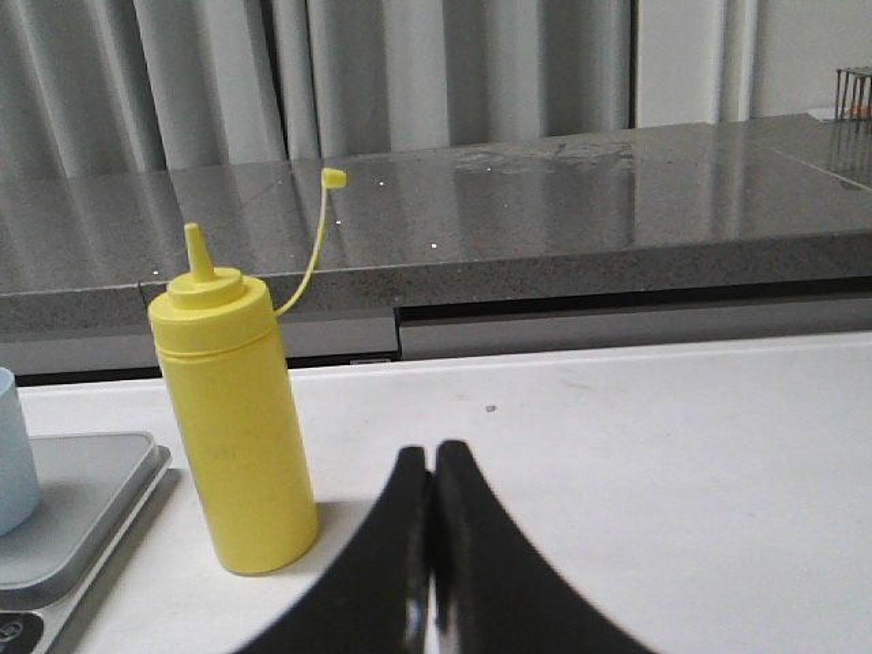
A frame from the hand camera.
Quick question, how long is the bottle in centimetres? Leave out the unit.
20.0
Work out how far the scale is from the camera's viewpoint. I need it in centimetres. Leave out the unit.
43.7
